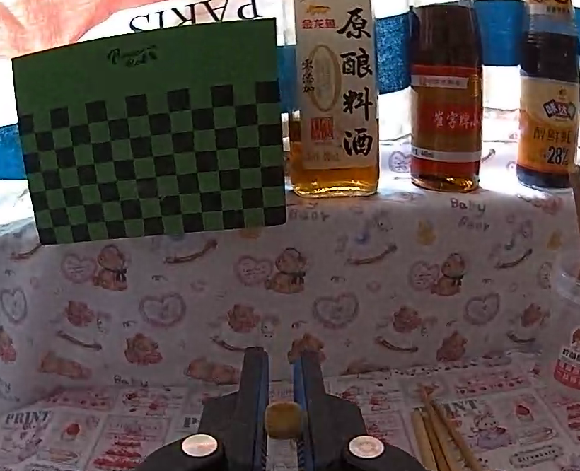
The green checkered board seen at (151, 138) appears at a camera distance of 0.253 m.
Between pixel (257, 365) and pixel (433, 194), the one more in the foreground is pixel (257, 365).
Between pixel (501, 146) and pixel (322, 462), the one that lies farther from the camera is pixel (501, 146).
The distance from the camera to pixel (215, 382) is 0.345 m.
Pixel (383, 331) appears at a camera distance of 0.345 m.
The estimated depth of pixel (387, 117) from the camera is 0.358 m.
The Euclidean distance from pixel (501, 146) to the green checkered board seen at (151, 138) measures 0.349 m.
